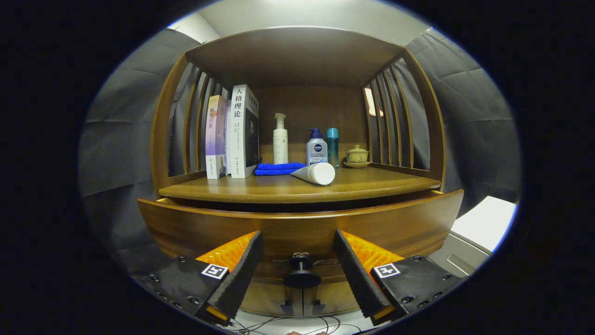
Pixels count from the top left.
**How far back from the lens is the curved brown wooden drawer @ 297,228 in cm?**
~14.2 centimeters

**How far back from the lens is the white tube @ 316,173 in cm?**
~23.2 centimeters

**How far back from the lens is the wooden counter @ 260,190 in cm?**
~22.1 centimeters

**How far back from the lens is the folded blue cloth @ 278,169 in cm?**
~37.4 centimeters

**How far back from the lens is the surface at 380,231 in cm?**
~14.6 centimeters

